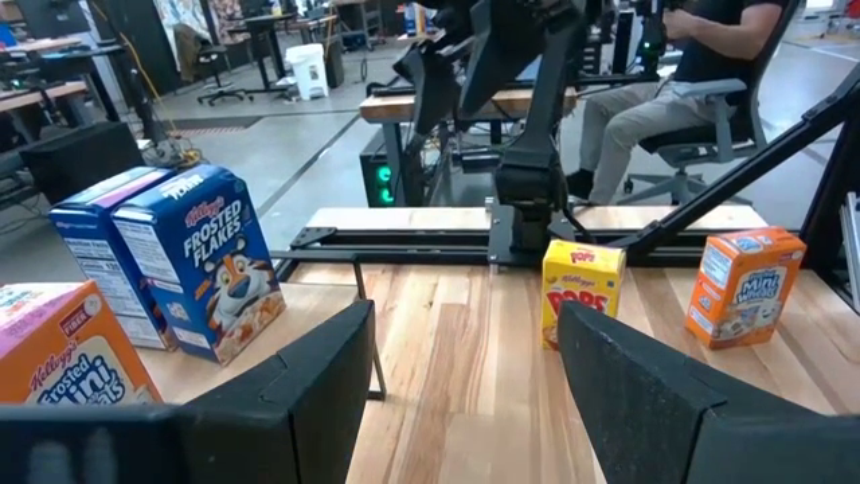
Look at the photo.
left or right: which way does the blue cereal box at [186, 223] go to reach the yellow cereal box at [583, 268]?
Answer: right
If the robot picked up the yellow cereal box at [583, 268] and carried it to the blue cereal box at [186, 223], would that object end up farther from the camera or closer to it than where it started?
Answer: closer
